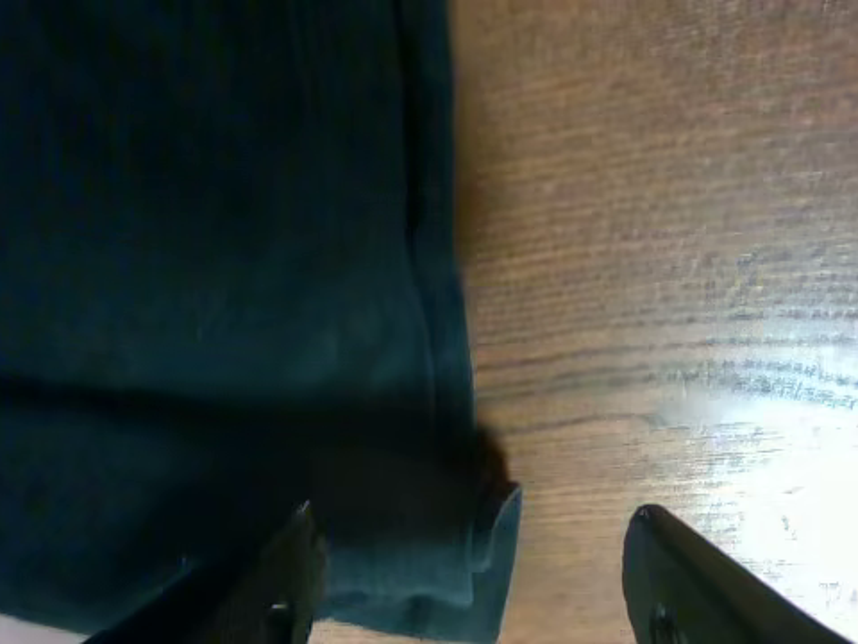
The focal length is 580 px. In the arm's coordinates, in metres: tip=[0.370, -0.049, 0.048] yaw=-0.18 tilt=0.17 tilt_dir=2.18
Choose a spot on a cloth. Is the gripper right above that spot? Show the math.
Cloth: at (188, 355)
Spot straight below the gripper: (500, 386)
Error right in the picture ≈ -0.086 m
Error up in the picture ≈ 0.004 m
Picture right, in the arm's axes = (cos(yaw), sin(yaw)) = (cos(-0.18), sin(-0.18)) = (0.984, -0.179)
Picture up, in the arm's axes = (-sin(yaw), cos(yaw)) = (0.179, 0.984)
Move = error right × picture right + error up × picture up = -0.086 × (0.984, -0.179) + 0.004 × (0.179, 0.984) = (-0.084, 0.019) m
New position = tip + move = (0.370, -0.049) + (-0.084, 0.019) = (0.286, -0.030) m
Length of the move = √((-0.084)² + 0.019²) = 0.086 m
Lined up (within 0.02 m)? 0.086 ≥ 0.02, so no
